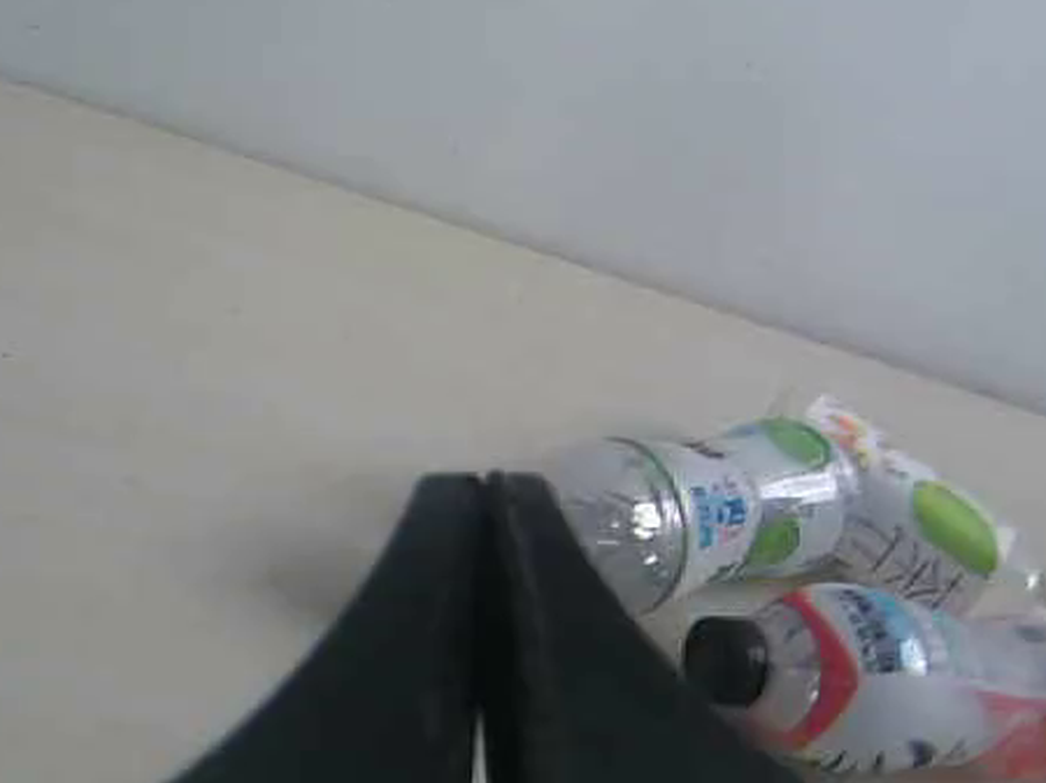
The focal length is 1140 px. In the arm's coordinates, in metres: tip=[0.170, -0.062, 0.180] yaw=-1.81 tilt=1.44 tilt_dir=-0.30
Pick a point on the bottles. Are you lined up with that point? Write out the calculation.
Bottles: pixel (719, 509)
Spot straight below the gripper: below the picture
Gap right in the picture ~ 0.178 m
Gap up in the picture ~ 0.263 m
Picture right, in the arm's axes = (cos(yaw), sin(yaw)) = (cos(-1.81), sin(-1.81)) = (-0.237, -0.972)
Picture up, in the arm's axes = (-sin(yaw), cos(yaw)) = (0.972, -0.237)
Move = gap right * picture right + gap up * picture up = 0.178 * (-0.237, -0.972) + 0.263 * (0.972, -0.237) = (0.213, -0.235) m
Target = tip + move = (0.170, -0.062) + (0.213, -0.235) = (0.383, -0.297) m
Distance to move = sqrt(0.213**2 + (-0.235)**2) = 0.317 m
Lined up (within 0.02 m)? 0.317 >= 0.02, so no
